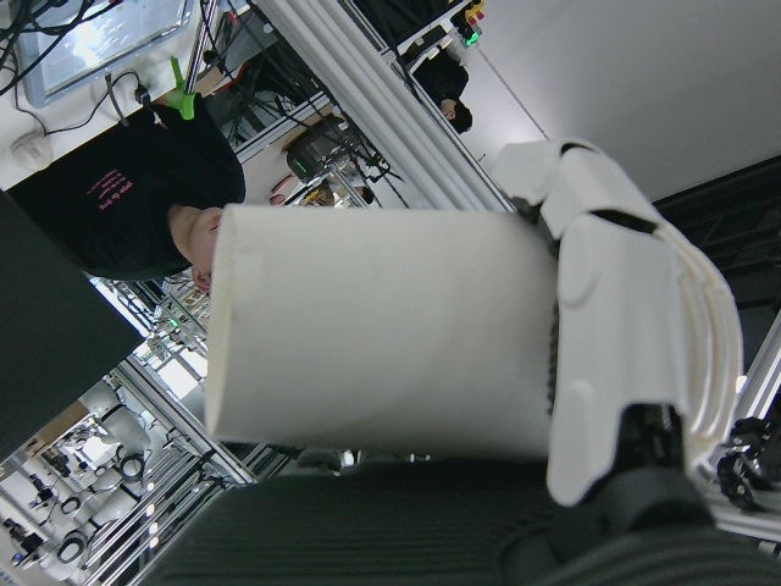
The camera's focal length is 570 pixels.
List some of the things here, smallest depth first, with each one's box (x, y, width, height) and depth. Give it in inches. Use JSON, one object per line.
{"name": "white computer mouse", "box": [10, 132, 42, 39], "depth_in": 37.8}
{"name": "green clamp", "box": [166, 57, 29, 64], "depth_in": 42.2}

